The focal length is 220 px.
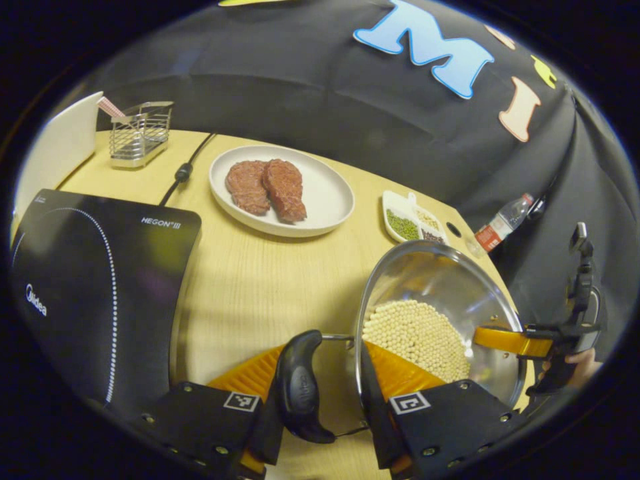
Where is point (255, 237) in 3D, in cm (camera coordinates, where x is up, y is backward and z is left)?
(0.4, -22.9, 7.2)

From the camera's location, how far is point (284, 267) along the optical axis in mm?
216

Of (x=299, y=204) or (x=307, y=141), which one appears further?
(x=307, y=141)

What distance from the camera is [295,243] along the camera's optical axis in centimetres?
24.6

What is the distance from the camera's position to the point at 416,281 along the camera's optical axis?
230mm

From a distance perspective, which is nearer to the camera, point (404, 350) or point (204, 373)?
point (204, 373)

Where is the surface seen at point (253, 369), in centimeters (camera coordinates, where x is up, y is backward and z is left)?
(-8.2, -9.6, 3.9)

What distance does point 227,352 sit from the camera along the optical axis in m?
0.134

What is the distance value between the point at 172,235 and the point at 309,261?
5.75 inches

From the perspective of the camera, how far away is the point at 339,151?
0.486 meters

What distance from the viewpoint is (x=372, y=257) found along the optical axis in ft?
0.920

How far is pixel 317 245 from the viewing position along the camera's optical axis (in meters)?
0.258

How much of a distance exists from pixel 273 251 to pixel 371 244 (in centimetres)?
14.5

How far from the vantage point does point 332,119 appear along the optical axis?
41.3 centimetres

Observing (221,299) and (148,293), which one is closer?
(148,293)

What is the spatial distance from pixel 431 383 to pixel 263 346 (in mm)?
130

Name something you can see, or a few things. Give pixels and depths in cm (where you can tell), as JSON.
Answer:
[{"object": "black induction cooktop", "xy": [95, 293]}, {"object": "steel pot", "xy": [435, 280], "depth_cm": 23.4}, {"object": "wire rack", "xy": [138, 133]}, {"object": "black handle", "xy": [299, 387], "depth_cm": 8.0}, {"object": "white toaster", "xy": [58, 146]}]

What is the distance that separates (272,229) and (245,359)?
0.144 m
